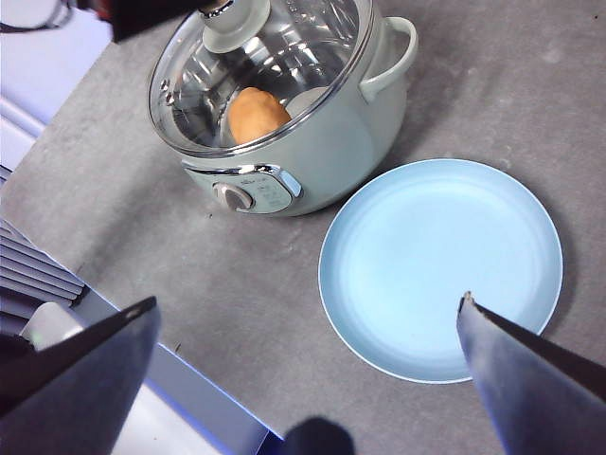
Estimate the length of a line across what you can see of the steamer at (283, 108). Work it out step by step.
Real size ≈ 26.8 cm
Edge pixels: (148, 108), (404, 108)
Size in pixels = 404 - 148 = 256 px
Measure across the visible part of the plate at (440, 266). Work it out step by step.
Real size ≈ 20.1 cm
Edge pixels: (337, 334), (539, 202)
Size in pixels = √((539 - 337)² + (334 - 202)²) = 241 px
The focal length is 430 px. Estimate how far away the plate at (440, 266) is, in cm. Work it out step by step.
Distance = focal length × real size / size in pixels = 430 × 20.1 / 241 = 35.9 cm
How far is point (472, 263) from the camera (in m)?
0.372
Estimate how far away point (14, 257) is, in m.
1.489
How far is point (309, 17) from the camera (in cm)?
47.0
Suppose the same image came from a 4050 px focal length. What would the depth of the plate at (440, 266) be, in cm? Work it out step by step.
Distance = focal length × real size / size in pixels = 4050 × 20.1 / 241 = 337.8 cm
